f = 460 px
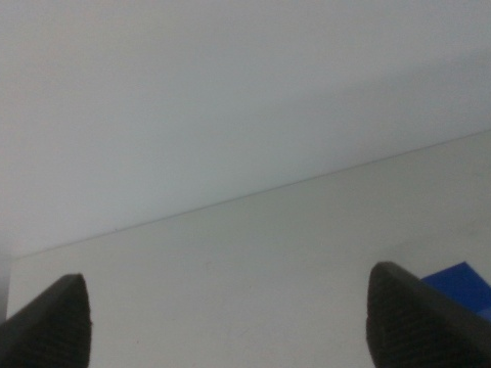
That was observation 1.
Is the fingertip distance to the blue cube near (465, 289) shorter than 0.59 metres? Yep
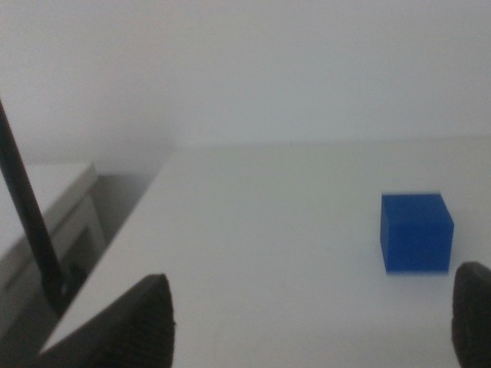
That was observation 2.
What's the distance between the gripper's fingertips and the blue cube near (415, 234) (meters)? 0.26 metres.
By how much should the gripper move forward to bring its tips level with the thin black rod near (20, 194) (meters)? Roughly 0.29 metres ahead of the tips.
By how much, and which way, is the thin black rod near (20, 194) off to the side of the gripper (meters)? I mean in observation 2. Approximately 0.26 metres left.
